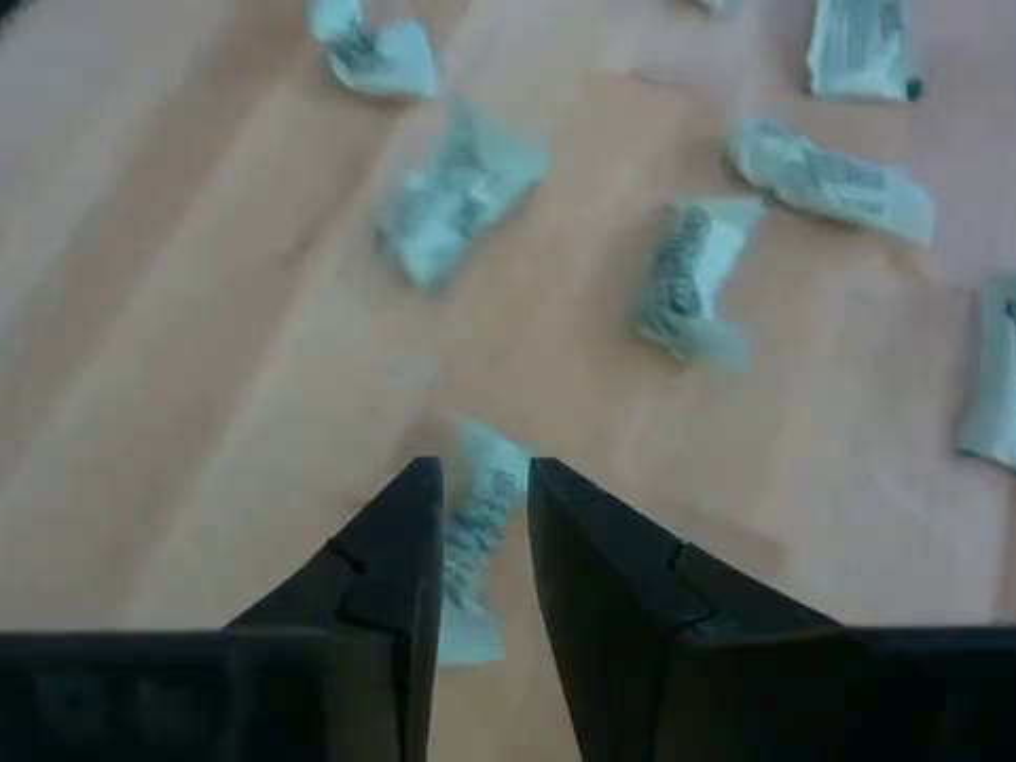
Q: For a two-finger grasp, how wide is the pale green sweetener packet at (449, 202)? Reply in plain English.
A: The physical width of the pale green sweetener packet at (449, 202) comes out to 2.7 cm.
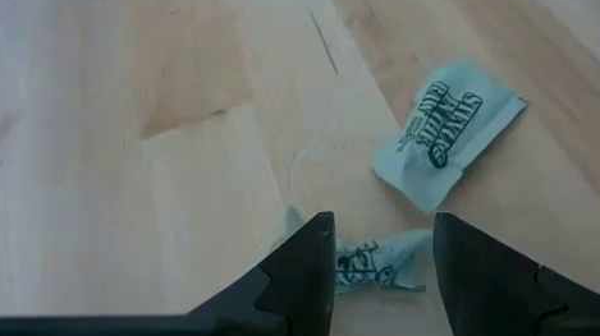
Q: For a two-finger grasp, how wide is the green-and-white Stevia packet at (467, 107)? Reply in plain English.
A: The physical width of the green-and-white Stevia packet at (467, 107) comes out to 2.4 cm.
